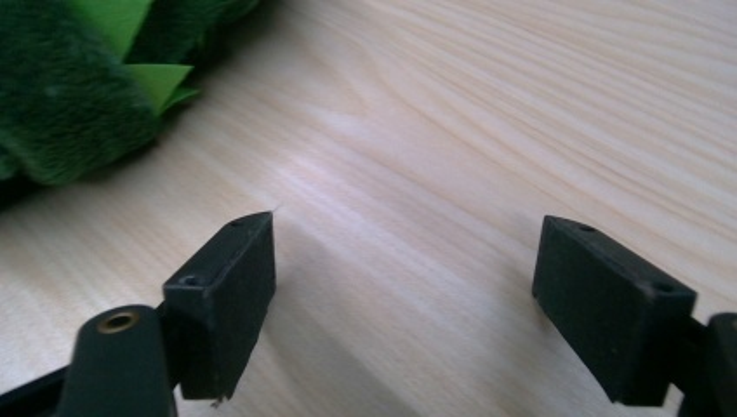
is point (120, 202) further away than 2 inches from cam Yes
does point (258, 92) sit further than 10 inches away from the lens No
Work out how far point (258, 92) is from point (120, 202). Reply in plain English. The real-world distance between point (258, 92) and point (120, 202) is approximately 2.4 inches.
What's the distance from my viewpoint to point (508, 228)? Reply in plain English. Point (508, 228) lies at roughly 4.5 inches from the camera.
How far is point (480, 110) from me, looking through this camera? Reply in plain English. The range from the camera to point (480, 110) is 5.5 inches.
